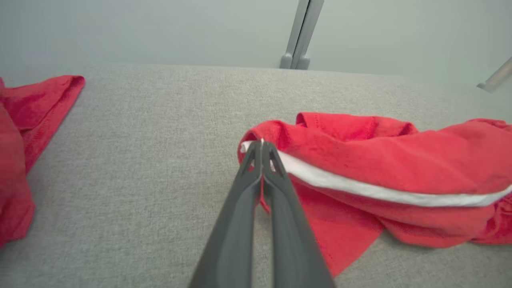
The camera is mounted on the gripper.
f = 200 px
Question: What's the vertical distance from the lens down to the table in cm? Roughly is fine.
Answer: The camera is at 16 cm.

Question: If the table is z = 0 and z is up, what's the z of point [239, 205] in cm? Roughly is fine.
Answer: It's 9 cm up.

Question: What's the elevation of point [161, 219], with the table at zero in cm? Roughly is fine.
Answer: Its height is 0 cm.

